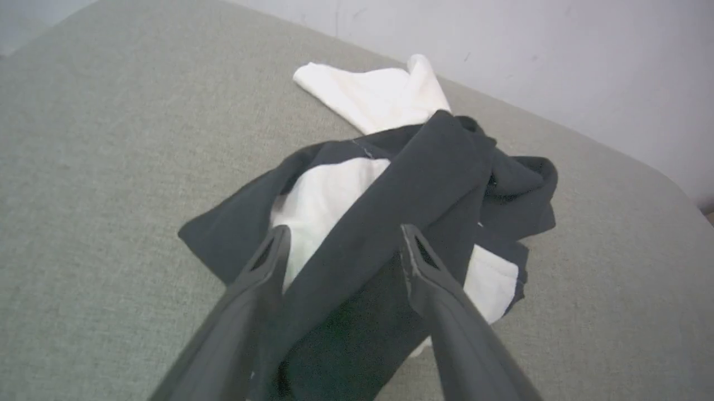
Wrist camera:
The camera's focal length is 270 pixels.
Compute the depth of point (240, 71) in camera coordinates. Give it in meters.
0.263 m
Point (162, 117) and point (150, 278): which of them is farther from the lens?
Point (162, 117)
In terms of distance from the camera, does point (590, 66) exceed point (358, 179)?
Yes
